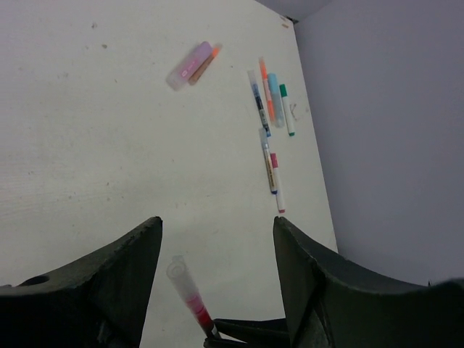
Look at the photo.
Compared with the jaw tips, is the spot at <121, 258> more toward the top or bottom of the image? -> bottom
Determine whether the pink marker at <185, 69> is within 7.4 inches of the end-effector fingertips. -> nope
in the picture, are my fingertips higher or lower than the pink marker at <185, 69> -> lower
